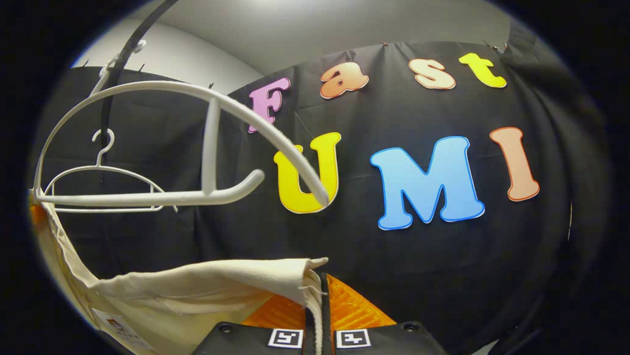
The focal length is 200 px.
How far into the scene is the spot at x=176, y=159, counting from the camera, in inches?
37 in
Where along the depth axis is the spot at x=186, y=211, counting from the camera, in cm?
89 cm
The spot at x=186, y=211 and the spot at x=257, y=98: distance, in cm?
81 cm
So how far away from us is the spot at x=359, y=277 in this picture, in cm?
55 cm
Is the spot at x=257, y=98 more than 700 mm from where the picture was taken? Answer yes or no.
Yes
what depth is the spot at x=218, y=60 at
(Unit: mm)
1778 mm
